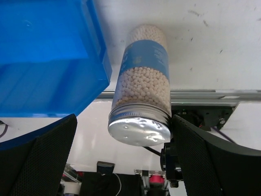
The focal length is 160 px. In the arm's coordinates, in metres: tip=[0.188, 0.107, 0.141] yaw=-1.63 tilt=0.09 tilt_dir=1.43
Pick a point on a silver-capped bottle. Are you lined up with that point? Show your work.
Silver-capped bottle: at (142, 81)
Spot straight below the gripper: (123, 118)
Error right in the image ≈ 0.015 m
Error up in the image ≈ 0.024 m
Image right, in the arm's axes = (cos(yaw), sin(yaw)) = (cos(-1.63), sin(-1.63)) = (-0.059, -0.998)
Image up, in the arm's axes = (-sin(yaw), cos(yaw)) = (0.998, -0.059)
Move = error right × image right + error up × image up = 0.015 × (-0.059, -0.998) + 0.024 × (0.998, -0.059) = (0.023, -0.016) m
Goal = tip + move = (0.188, 0.107) + (0.023, -0.016) = (0.211, 0.091) m
Length of the move = √(0.023² + (-0.016)²) = 0.028 m
Lined up (within 0.02 m)? 0.028 ≥ 0.02, so no
